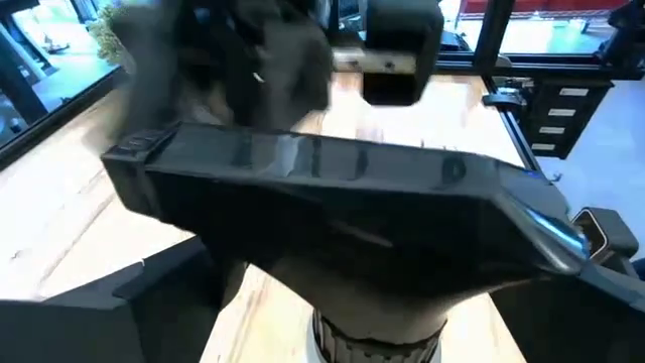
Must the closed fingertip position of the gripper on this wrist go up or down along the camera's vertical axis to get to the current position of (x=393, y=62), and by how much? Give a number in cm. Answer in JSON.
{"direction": "up", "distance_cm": 8.8}

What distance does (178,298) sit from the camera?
0.075 metres

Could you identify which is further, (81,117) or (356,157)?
(81,117)

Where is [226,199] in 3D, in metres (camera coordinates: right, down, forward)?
(-0.020, 0.003, 0.065)

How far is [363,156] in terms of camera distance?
0.202 ft

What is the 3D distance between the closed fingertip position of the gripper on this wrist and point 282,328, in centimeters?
24.0

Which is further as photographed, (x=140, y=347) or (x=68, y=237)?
(x=68, y=237)

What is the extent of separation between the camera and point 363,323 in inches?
3.49

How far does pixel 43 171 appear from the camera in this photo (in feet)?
1.626

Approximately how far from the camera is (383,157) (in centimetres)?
6.1

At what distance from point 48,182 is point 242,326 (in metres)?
0.397

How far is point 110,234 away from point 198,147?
0.420m

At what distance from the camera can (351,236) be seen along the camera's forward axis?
6.5 cm

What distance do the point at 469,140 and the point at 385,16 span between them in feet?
1.365

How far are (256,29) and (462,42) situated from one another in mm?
653

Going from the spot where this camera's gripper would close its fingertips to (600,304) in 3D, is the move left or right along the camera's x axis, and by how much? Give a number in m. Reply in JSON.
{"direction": "right", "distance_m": 0.043}

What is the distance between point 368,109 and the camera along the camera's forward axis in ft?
2.024

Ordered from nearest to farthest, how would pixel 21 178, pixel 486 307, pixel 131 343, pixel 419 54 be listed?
pixel 131 343, pixel 419 54, pixel 486 307, pixel 21 178

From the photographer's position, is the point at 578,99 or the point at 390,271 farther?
the point at 578,99

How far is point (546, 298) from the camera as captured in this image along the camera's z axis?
0.076 meters

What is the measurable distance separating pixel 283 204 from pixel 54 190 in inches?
22.00

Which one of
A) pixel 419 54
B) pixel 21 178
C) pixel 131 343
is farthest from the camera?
pixel 21 178

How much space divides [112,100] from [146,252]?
0.441m

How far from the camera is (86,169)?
499 mm

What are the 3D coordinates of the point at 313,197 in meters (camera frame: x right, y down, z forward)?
(-0.002, 0.002, 0.061)

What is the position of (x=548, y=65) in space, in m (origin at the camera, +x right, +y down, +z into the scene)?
(0.424, -0.229, 0.614)

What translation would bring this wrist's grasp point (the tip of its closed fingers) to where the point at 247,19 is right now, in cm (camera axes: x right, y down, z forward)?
(-5.0, -10.4, 5.6)
